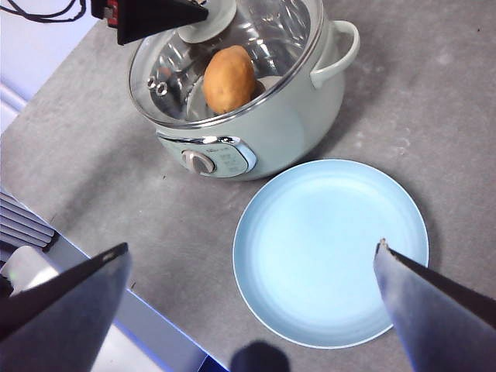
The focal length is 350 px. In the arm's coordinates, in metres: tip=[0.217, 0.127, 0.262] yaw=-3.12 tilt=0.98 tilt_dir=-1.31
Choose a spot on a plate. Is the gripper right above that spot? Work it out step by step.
Plate: at (312, 226)
Going straight down, the gripper lands at: (334, 346)
Error right in the image: about -0.010 m
Error up in the image: about 0.124 m
Image right, in the arm's axes = (cos(yaw), sin(yaw)) = (cos(-3.12), sin(-3.12)) = (-1.000, -0.022)
Image up, in the arm's axes = (-sin(yaw), cos(yaw)) = (0.022, -1.000)
Move = error right * image right + error up * image up = -0.010 * (-1.000, -0.022) + 0.124 * (0.022, -1.000) = (0.013, -0.124) m
Target = tip + move = (0.217, 0.127) + (0.013, -0.124) = (0.230, 0.003) m
Distance to move = sqrt(0.013^2 + (-0.124)^2) = 0.125 m
Lined up (within 0.02 m)? 0.125 >= 0.02, so no
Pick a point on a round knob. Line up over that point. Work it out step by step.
Round knob: at (198, 163)
Going straight down, the gripper lands at: (334, 346)
Error right in the image: about -0.120 m
Error up in the image: about 0.182 m
Image right, in the arm's axes = (cos(yaw), sin(yaw)) = (cos(-3.12), sin(-3.12)) = (-1.000, -0.022)
Image up, in the arm's axes = (-sin(yaw), cos(yaw)) = (0.022, -1.000)
Move = error right * image right + error up * image up = -0.120 * (-1.000, -0.022) + 0.182 * (0.022, -1.000) = (0.124, -0.179) m
Target = tip + move = (0.217, 0.127) + (0.124, -0.179) = (0.341, -0.052) m
Distance to move = sqrt(0.124^2 + (-0.179)^2) = 0.218 m
Lined up before the move (within 0.02 m)? 0.218 >= 0.02, so no
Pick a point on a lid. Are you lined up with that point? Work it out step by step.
Lid: at (277, 32)
Going straight down, the gripper lands at: (334, 346)
Error right in the image: about -0.021 m
Error up in the image: about 0.363 m
Image right, in the arm's axes = (cos(yaw), sin(yaw)) = (cos(-3.12), sin(-3.12)) = (-1.000, -0.022)
Image up, in the arm's axes = (-sin(yaw), cos(yaw)) = (0.022, -1.000)
Move = error right * image right + error up * image up = -0.021 * (-1.000, -0.022) + 0.363 * (0.022, -1.000) = (0.029, -0.363) m
Target = tip + move = (0.217, 0.127) + (0.029, -0.363) = (0.246, -0.236) m
Distance to move = sqrt(0.029^2 + (-0.363)^2) = 0.364 m
Lined up (within 0.02 m)? 0.364 >= 0.02, so no
